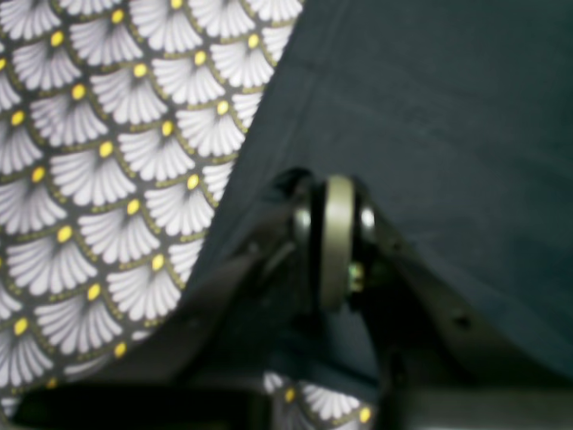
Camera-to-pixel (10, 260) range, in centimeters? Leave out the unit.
14.7

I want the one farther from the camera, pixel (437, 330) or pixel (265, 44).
pixel (265, 44)

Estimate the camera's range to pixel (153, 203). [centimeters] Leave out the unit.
15.5

